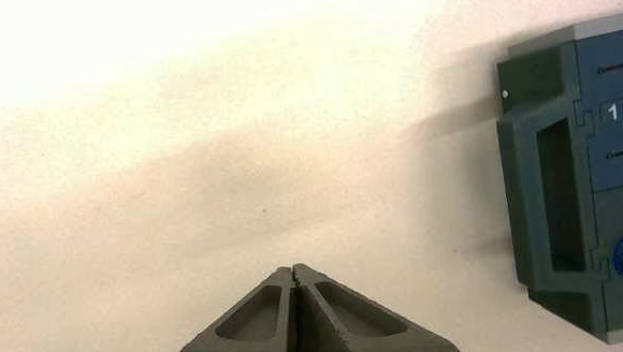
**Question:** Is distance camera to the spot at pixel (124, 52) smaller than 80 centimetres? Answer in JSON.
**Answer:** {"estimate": true}

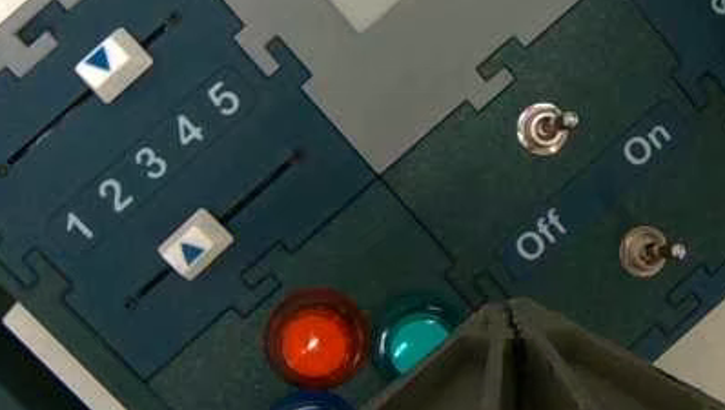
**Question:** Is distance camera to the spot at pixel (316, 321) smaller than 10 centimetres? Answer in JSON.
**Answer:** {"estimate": false}

